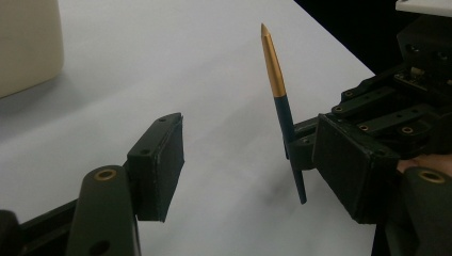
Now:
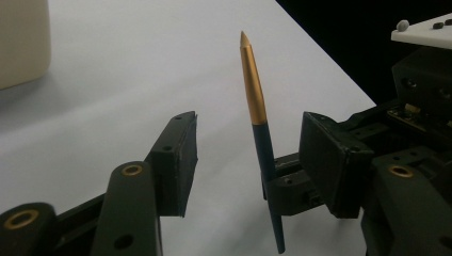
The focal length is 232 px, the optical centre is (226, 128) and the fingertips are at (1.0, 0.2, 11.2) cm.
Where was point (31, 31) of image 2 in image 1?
[46, 33]
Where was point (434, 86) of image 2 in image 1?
[433, 50]
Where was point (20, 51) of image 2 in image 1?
[38, 53]
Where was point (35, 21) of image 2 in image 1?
[50, 23]
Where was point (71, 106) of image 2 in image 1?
[88, 101]
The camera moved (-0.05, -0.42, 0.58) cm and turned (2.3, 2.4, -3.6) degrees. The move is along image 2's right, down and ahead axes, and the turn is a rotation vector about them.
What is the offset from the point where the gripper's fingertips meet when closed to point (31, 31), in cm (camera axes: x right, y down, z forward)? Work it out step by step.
Same point in image 1: (46, 33)
Lens distortion: small
With the camera's turn undone = (46, 33) rotated by (-2.3, -2.4, 3.6) degrees = (39, 29)
Parallax in x = 39 - 31 = 8 px, too small to triangulate
Depth by eye ≈ 13.2 cm
Right of the camera = (x - centre x) * depth / focal length = (31 - 226) * 13.2 / 232 = -11.1 cm
Down from the camera = (y - centre y) * depth / focal length = (31 - 128) * 13.2 / 232 = -5.5 cm
Offset = (right, down, depth) - fingertips = (-11.1, -5.5, 13.2) - (1.0, 0.2, 11.2) = (-12.1, -5.7, 2.0) cm
Between the fingers? no
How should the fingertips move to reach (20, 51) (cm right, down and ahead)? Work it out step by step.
Same point in image 1: (38, 53)
Lens distortion: small
With the camera's turn undone = (38, 53) rotated by (-2.3, -2.4, 3.6) degrees = (29, 49)
Parallax in x = 29 - 20 = 9 px, too small to triangulate
Depth by eye ≈ 13.7 cm
Right of the camera = (x - centre x) * depth / focal length = (20 - 226) * 13.7 / 232 = -12.2 cm
Down from the camera = (y - centre y) * depth / focal length = (51 - 128) * 13.7 / 232 = -4.5 cm
Offset = (right, down, depth) - fingertips = (-12.2, -4.5, 13.7) - (1.0, 0.2, 11.2) = (-13.2, -4.7, 2.5) cm
Between the fingers? no
